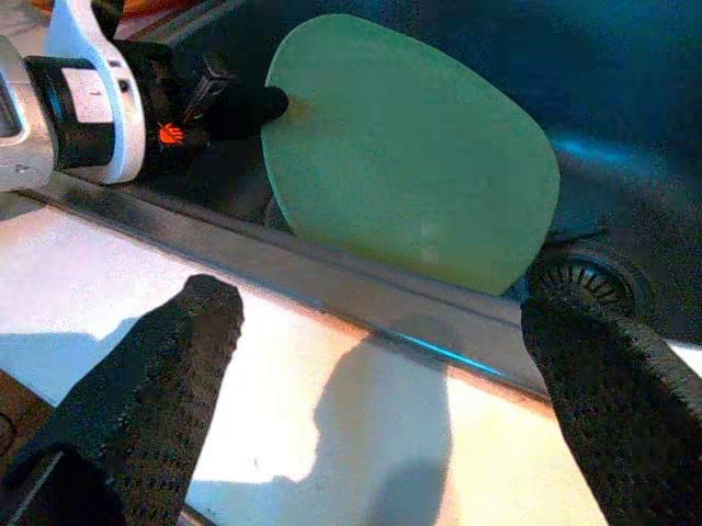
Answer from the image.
Pixel (606, 445) lies at roughly 7.5 cm from the camera.
The depth of pixel (500, 159) exceeds that of pixel (542, 312) by 21.6 cm.
Relative to the camera, pixel (185, 434) sits at a depth of 7.5 cm.
Pixel (386, 462) is at a depth of 12.4 cm.
The estimated depth of pixel (71, 210) from the camera is 21.4 cm.
